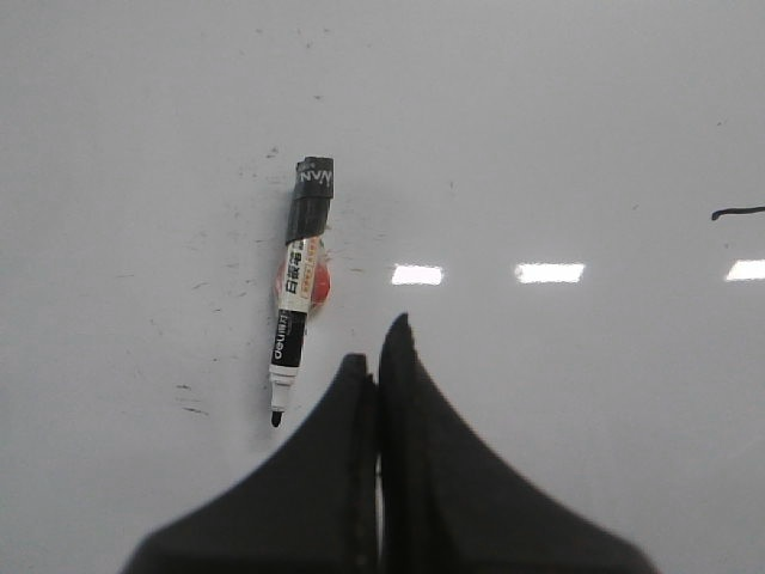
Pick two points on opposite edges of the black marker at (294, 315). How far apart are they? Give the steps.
Actual size ≈ 14.2 cm
Endpoints: (278, 425), (318, 158)
Size in pixels = sqrt((318 - 278)^2 + (425 - 158)^2) = 270 px
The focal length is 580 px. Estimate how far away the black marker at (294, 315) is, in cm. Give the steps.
Distance = focal length * actual size / size in pixels = 580 * 14.2 / 270 = 30.5 cm
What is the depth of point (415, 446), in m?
0.083
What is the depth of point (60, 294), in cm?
31.6
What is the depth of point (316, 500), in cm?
6.7
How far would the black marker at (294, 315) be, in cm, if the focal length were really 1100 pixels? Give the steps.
Distance = focal length * actual size / size in pixels = 1100 * 14.2 / 270 = 57.9 cm
